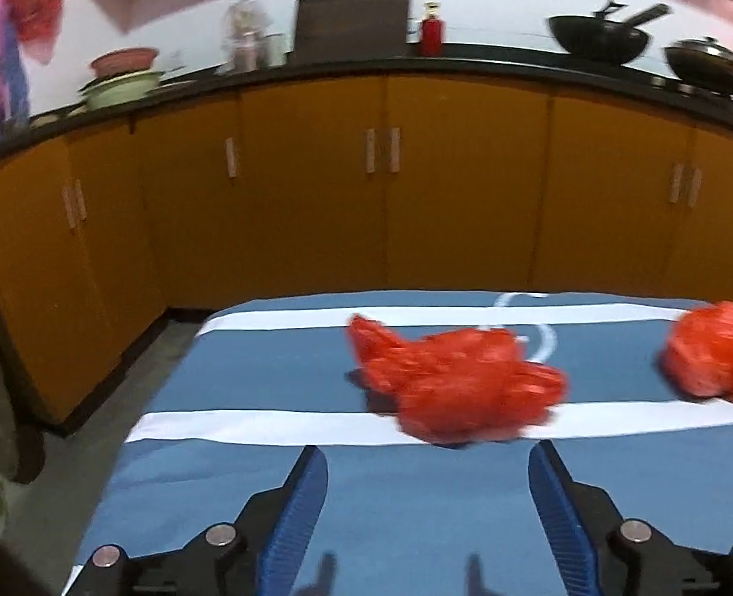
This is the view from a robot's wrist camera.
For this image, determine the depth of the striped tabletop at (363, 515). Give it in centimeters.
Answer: 19.1 cm.
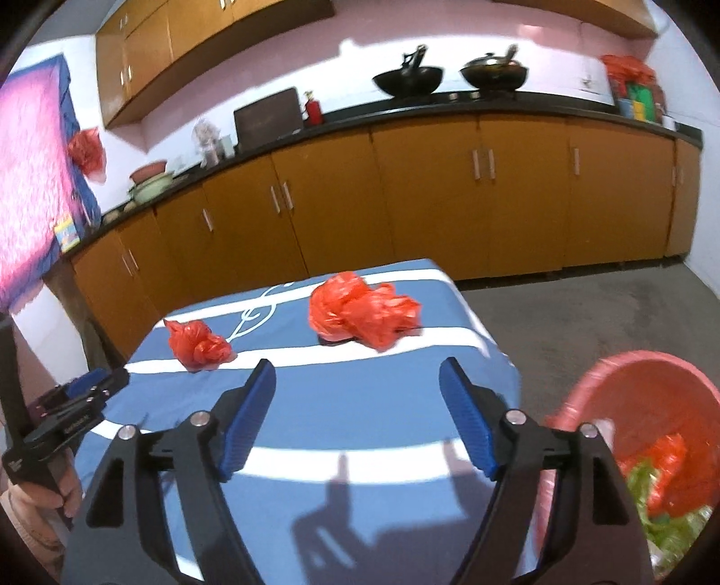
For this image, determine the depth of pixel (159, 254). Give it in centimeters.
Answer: 114.7 cm.
